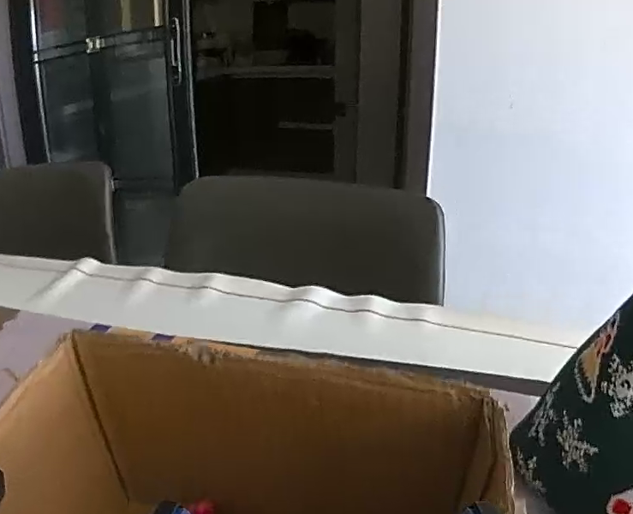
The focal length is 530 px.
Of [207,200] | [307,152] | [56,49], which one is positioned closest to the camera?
[207,200]

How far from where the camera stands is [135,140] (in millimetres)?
1671

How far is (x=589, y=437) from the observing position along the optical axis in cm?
26.4

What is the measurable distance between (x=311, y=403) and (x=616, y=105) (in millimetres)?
1173

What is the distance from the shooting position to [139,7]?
4.824 ft

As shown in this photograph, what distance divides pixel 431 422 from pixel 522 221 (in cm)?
113.9

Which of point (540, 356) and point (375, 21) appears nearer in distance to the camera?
point (540, 356)

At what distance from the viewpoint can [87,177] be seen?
841 mm

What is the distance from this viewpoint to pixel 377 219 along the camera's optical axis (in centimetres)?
64.3

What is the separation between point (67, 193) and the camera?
0.85m

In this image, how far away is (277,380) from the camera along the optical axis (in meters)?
0.25

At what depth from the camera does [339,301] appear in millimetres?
605

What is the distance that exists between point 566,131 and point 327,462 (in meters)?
1.13

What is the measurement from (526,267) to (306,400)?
3.911 feet

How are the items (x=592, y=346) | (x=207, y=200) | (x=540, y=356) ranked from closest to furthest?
(x=592, y=346), (x=540, y=356), (x=207, y=200)

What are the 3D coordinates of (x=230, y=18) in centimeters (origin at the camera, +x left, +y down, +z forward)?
(58.8, -170.1, 342.1)

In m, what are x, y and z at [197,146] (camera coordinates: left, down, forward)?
(0.365, -0.351, 1.597)

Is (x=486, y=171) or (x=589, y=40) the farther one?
(x=486, y=171)

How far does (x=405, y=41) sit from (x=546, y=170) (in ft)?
1.53

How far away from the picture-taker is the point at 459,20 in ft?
3.66

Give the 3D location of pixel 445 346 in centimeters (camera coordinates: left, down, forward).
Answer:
(-13.4, 9.0, 52.8)

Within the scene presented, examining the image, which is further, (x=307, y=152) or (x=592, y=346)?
(x=307, y=152)

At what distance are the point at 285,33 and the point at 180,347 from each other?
3510mm
